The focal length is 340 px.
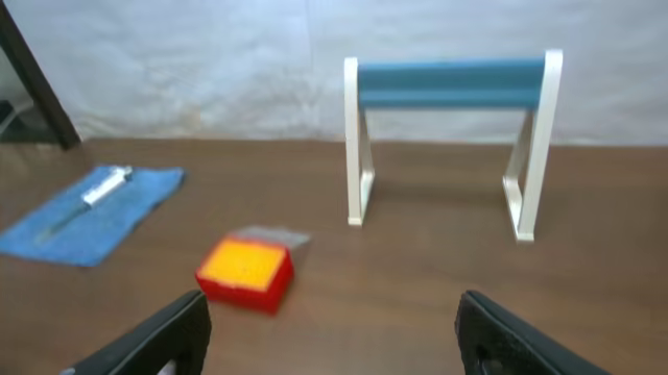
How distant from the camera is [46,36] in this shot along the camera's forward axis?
945 mm

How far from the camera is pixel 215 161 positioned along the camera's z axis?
0.883m

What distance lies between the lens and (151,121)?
1.020 meters

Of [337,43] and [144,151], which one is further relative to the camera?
[144,151]

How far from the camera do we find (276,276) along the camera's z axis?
1.618 feet

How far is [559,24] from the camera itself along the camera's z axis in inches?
25.32

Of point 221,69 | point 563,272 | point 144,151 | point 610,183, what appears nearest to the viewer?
point 563,272

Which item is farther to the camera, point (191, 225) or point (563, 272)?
point (191, 225)

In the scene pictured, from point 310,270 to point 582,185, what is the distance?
538 millimetres

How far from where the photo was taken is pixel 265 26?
77.9 centimetres

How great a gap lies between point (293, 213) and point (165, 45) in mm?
573

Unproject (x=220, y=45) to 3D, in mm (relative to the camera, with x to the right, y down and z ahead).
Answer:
(-271, -354, 829)

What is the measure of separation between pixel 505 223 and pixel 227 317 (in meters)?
0.485

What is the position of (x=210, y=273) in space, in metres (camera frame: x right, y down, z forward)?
(-0.180, 0.123, 0.504)

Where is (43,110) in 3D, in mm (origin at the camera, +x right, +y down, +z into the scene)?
(-886, -245, 1041)

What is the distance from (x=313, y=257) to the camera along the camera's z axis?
1.915ft

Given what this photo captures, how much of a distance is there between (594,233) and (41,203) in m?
1.161

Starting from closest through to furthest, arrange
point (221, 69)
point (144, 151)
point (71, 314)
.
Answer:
point (71, 314) → point (221, 69) → point (144, 151)

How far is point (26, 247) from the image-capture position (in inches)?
27.25

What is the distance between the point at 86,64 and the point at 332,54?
2.373 feet

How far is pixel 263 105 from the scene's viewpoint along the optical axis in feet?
2.931

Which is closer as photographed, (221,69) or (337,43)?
(337,43)

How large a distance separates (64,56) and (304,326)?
1044 mm
